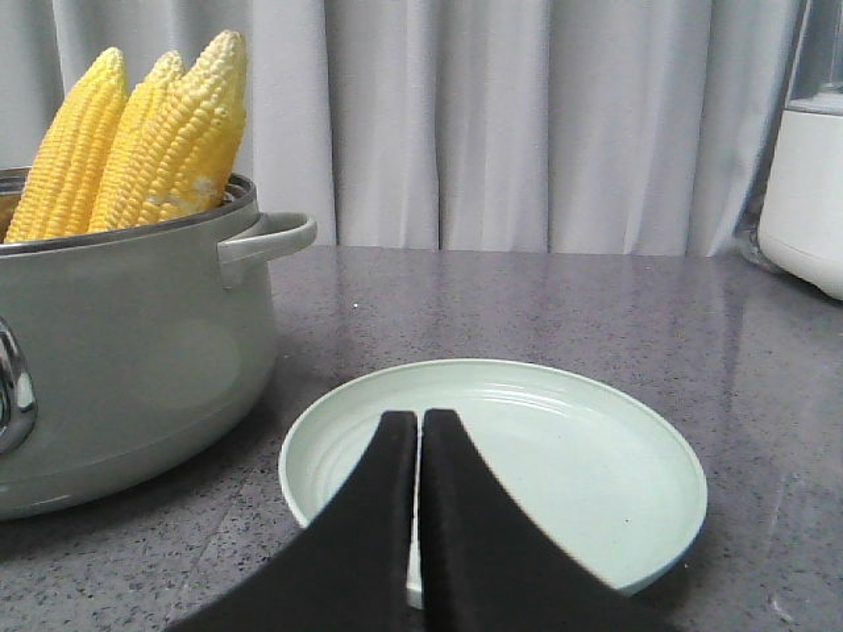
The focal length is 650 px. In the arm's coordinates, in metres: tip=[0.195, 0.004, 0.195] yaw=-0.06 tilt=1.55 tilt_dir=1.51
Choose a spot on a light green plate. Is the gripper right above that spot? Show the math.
Light green plate: pixel (603, 474)
Spot straight below the gripper: below the image
Offset right in the image ≈ 0.093 m
Offset up in the image ≈ 0.168 m
Image right, in the arm's axes = (cos(yaw), sin(yaw)) = (cos(-0.06), sin(-0.06)) = (0.998, -0.060)
Image up, in the arm's axes = (-sin(yaw), cos(yaw)) = (0.060, 0.998)
Move = offset right · image right + offset up · image up = 0.093 · (0.998, -0.060) + 0.168 · (0.060, 0.998) = (0.103, 0.162) m
New position = tip + move = (0.195, 0.004) + (0.103, 0.162) = (0.298, 0.166) m
Length of the move = √(0.103² + 0.162²) = 0.192 m
Lined up (within 0.02 m)? 0.192 ≥ 0.02, so no
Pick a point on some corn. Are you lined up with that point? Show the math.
Corn: pixel (62, 183)
Spot straight below the gripper: below the image
Offset right in the image ≈ -0.217 m
Offset up in the image ≈ 0.302 m
Image right, in the arm's axes = (cos(yaw), sin(yaw)) = (cos(-0.06), sin(-0.06)) = (0.998, -0.060)
Image up, in the arm's axes = (-sin(yaw), cos(yaw)) = (0.060, 0.998)
Move = offset right · image right + offset up · image up = -0.217 · (0.998, -0.060) + 0.302 · (0.060, 0.998) = (-0.198, 0.314) m
New position = tip + move = (0.195, 0.004) + (-0.198, 0.314) = (-0.003, 0.318) m
Length of the move = √((-0.198)² + 0.314²) = 0.371 m
Lined up (within 0.02 m)? 0.371 ≥ 0.02, so no
